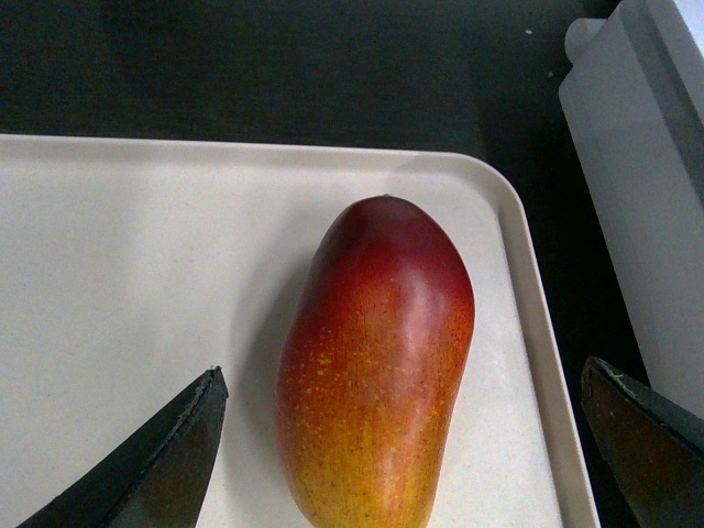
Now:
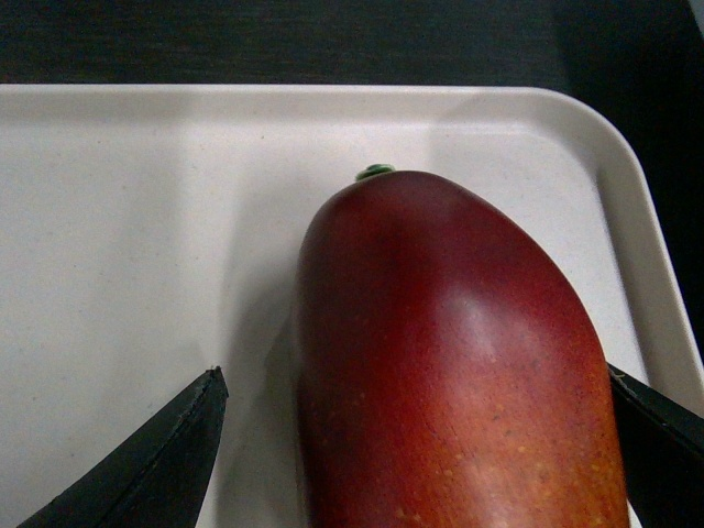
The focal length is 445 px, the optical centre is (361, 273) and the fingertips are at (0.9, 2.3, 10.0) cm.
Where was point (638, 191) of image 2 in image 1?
[520, 222]
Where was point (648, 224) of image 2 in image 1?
[525, 244]
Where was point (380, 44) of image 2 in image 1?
[358, 121]
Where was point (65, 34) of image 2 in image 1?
[150, 108]
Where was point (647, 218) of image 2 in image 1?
[524, 240]
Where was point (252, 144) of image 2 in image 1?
[270, 182]
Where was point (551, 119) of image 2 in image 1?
[468, 173]
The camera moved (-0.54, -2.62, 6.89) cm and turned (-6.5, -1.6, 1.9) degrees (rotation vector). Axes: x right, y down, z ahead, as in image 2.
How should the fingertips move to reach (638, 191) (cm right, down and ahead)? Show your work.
In image 1: (520, 222)
Lens distortion: small
With the camera's turn undone = (520, 222) rotated by (6.5, 1.6, -1.9) degrees = (535, 163)
Parallax in x = 535 − 638 = -103 px
Pixels from centre = 535 − 361 = 174 px
Depth = (focal length × move right − pixels from centre × move ahead) ÷ parallax = (445 × (-0.54) − 174 × 6.89) ÷ (-103) = (-240.3 − 1198.86) ÷ (-103) = -1439.16 ÷ (-103) = 14.0 cm
Right of the camera = (x − centre x) × depth ÷ focal length = (638 − 361) × 14.0 ÷ 445 = 8.7 cm
Down from the camera = (y − centre y) × depth ÷ focal length = (191 − 273) × 14.0 ÷ 445 = -2.6 cm
From the fingertips = (right, down, depth) − fingertips = (8.7, -2.6, 14.0) − (0.9, 2.3, 10.0) = (7.8, -4.9, 4.0) cm
Would the fingertips close on that exact spot? no
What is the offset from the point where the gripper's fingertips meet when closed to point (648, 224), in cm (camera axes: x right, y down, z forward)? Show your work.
In image 1: (525, 244)
Lens distortion: small
With the camera's turn undone = (525, 244) rotated by (6.5, 1.6, -1.9) degrees = (540, 186)
Parallax in x = 540 − 648 = -108 px
Pixels from centre = 540 − 361 = 179 px
Depth = (focal length × move right − pixels from centre × move ahead) ÷ parallax = (445 × (-0.54) − 179 × 6.89) ÷ (-108) = (-240.3 − 1233.31) ÷ (-108) = -1473.61 ÷ (-108) = 13.6 cm
Right of the camera = (x − centre x) × depth ÷ focal length = (648 − 361) × 13.6 ÷ 445 = 8.8 cm
Down from the camera = (y − centre y) × depth ÷ focal length = (224 − 273) × 13.6 ÷ 445 = -1.5 cm
From the fingertips = (right, down, depth) − fingertips = (8.8, -1.5, 13.6) − (0.9, 2.3, 10.0) = (7.9, -3.8, 3.6) cm
Would the fingertips close on that exact spot? no
